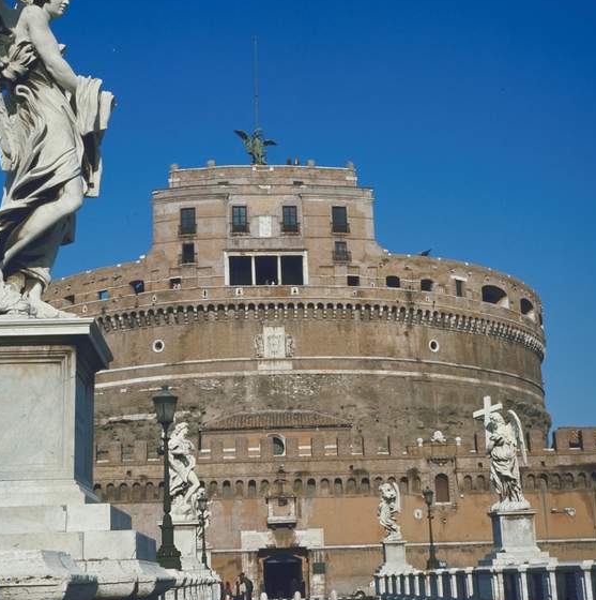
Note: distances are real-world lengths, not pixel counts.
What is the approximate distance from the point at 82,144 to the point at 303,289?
49.3 meters

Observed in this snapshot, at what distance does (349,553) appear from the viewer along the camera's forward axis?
44.7 meters

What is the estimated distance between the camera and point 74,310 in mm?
57565

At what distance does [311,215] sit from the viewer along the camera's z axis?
57341 millimetres

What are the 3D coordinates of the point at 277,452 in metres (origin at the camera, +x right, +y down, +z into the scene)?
(-1.01, 7.53, 49.57)

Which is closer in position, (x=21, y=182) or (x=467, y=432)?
(x=21, y=182)

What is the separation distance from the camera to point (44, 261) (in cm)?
517

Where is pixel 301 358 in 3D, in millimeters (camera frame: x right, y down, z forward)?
(171, 3149, 54181)

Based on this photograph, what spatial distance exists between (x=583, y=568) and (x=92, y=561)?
10552 mm

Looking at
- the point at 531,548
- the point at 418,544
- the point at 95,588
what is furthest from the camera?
the point at 418,544

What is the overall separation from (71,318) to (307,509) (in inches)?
1653

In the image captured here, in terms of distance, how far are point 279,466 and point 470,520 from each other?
29.7 ft

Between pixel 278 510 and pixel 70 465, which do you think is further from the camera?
pixel 278 510

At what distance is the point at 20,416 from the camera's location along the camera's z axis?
4.55 metres

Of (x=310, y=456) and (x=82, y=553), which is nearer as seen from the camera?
(x=82, y=553)

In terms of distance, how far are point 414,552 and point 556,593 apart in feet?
102

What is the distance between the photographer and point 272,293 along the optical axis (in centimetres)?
5448

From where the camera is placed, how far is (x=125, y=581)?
12.7 ft

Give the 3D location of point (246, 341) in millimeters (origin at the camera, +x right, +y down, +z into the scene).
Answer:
(-2784, 2231, 54251)

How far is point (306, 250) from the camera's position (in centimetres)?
5657

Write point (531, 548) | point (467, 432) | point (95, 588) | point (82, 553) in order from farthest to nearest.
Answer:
point (467, 432) > point (531, 548) > point (82, 553) > point (95, 588)

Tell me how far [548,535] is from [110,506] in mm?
45425

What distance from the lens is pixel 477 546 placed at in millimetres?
45713
